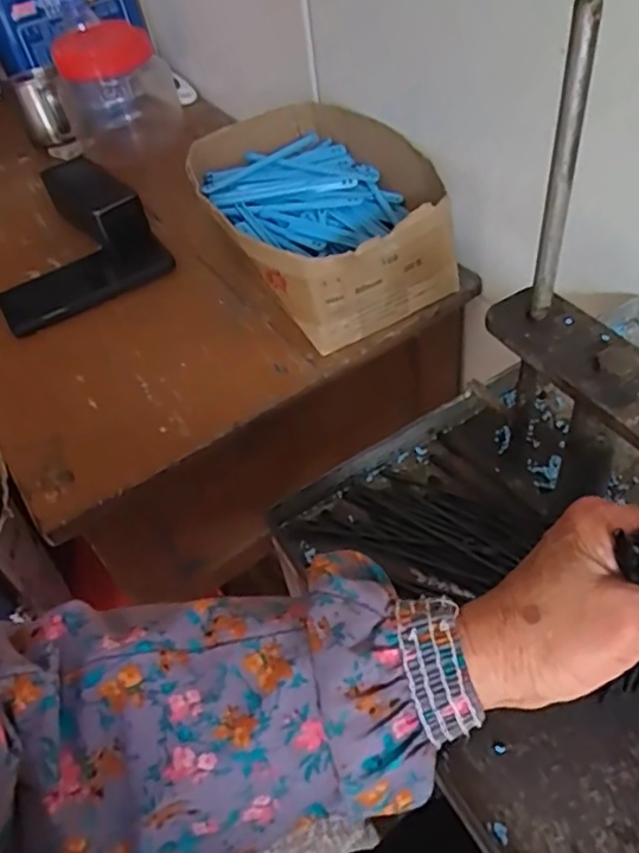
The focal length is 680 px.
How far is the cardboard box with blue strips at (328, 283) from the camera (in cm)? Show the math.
Endpoints: (272, 109), (385, 328)
True size ≈ 23.0 cm
Size in the image = sqrt((385 - 272)^2 + (328 - 109)^2) = 246 px
Depth = focal length * true size / size in the image = 680 * 23.0 / 246 = 63.6 cm
